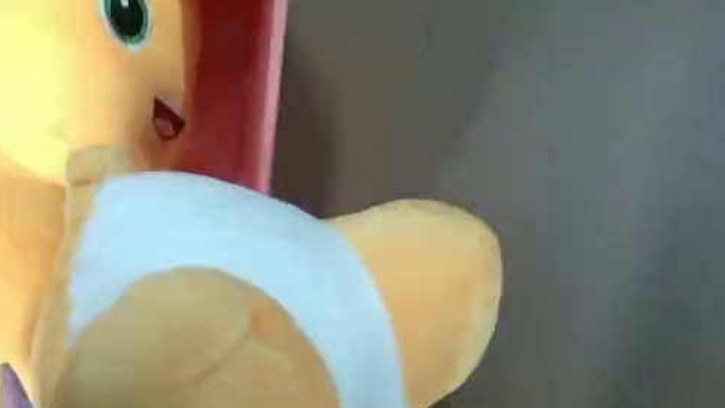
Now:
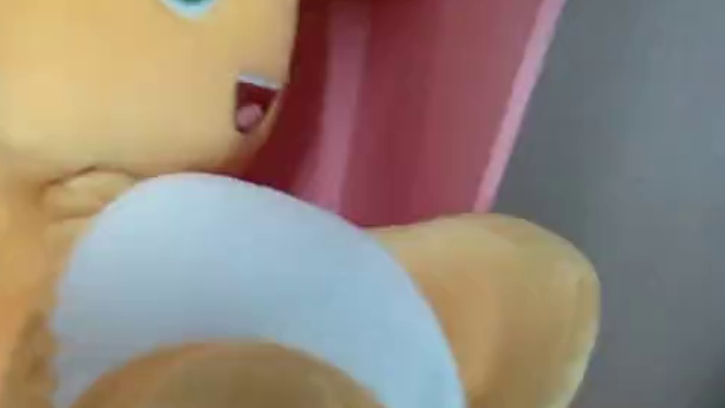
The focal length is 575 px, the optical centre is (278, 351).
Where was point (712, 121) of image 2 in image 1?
[529, 150]
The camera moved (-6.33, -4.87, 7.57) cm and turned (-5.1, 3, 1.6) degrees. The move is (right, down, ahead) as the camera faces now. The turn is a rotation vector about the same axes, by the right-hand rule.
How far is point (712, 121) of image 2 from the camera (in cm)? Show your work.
Same point in image 1: (529, 150)
Lens distortion: small
Without the rotation = (529, 150) rotated by (5.1, -3, -1.6) degrees = (496, 89)
Disparity in x = 496 - 712 = -216 px
Pixels from centre = 496 - 278 = 218 px
Depth = (focal length * move right - pixels from centre * move ahead) / disparity = (575 * (-6.33) - 218 * 7.57) / (-216) = (-3639.75 - 1650.26) / (-216) = -5290.01 / (-216) = 24.5 cm
